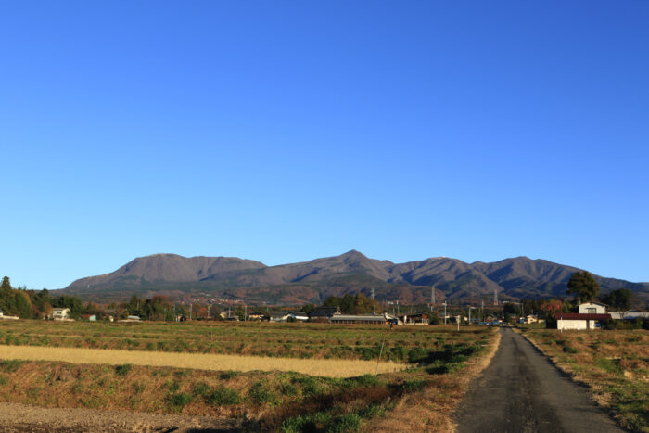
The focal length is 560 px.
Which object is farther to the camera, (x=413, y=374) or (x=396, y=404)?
(x=413, y=374)

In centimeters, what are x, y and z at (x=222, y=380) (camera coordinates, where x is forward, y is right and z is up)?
(2803, -509, -816)

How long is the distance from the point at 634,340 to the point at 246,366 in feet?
190

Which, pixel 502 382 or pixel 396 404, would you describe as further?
pixel 502 382

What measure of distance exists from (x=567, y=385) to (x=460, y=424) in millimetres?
12501

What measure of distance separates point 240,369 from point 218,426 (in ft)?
48.9

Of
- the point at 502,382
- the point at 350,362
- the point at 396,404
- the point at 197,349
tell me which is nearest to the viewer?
the point at 396,404

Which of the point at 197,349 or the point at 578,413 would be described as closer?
the point at 578,413

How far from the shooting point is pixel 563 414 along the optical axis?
61.6ft

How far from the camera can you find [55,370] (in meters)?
31.6

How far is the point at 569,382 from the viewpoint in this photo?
27906 mm

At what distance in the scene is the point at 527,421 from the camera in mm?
17453

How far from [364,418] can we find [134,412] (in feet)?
47.0

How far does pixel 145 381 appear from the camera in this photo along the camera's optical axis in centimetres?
2881

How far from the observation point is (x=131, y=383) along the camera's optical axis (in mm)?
28781

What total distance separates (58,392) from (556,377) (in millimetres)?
26064

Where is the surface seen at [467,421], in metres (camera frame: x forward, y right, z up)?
(17.36, 4.41, -6.31)

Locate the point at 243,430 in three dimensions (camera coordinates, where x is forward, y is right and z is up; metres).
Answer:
(20.12, -2.89, -7.64)

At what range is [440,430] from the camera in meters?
15.6

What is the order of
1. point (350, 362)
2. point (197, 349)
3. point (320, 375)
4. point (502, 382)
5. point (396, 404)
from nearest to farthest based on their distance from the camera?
1. point (396, 404)
2. point (502, 382)
3. point (320, 375)
4. point (350, 362)
5. point (197, 349)

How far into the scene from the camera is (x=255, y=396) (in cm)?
2567

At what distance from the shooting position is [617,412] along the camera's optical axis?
63.0 ft

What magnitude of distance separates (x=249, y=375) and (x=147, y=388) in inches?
198
